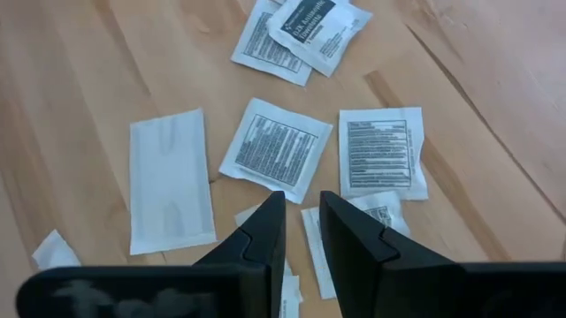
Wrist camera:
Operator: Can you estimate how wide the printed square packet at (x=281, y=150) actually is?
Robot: 5.6 cm.
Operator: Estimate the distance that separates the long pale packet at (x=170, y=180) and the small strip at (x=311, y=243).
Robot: 9.8 cm.
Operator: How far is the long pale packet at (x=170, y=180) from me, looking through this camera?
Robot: 18.8 cm.
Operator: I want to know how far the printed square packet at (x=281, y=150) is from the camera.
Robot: 18.0 cm.
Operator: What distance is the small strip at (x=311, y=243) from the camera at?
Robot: 16.7 cm.
